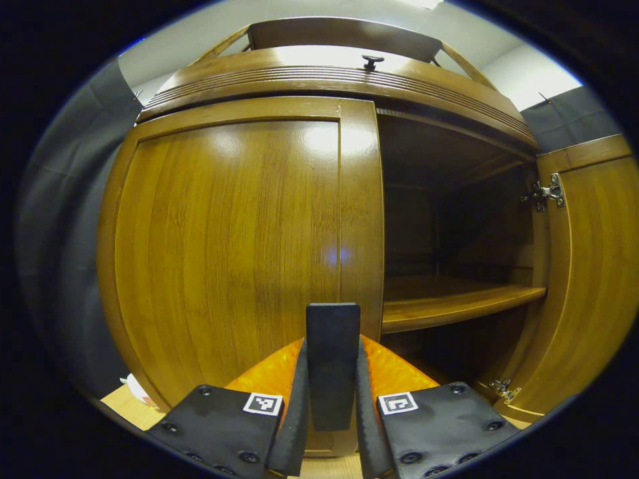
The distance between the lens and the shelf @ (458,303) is 19 cm.
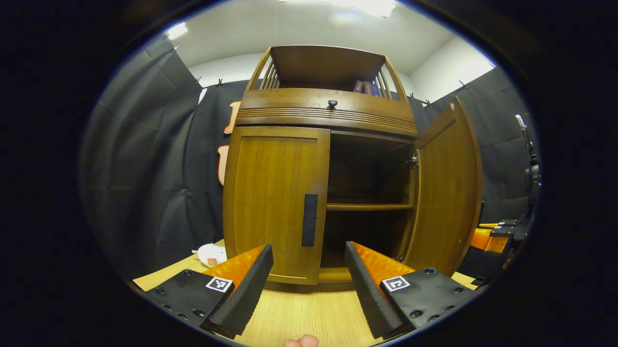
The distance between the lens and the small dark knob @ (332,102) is 37 cm.
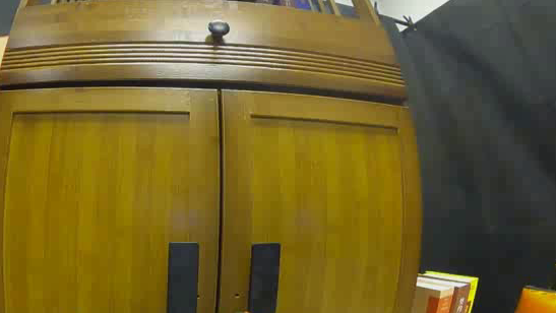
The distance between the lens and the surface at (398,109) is 45 cm.
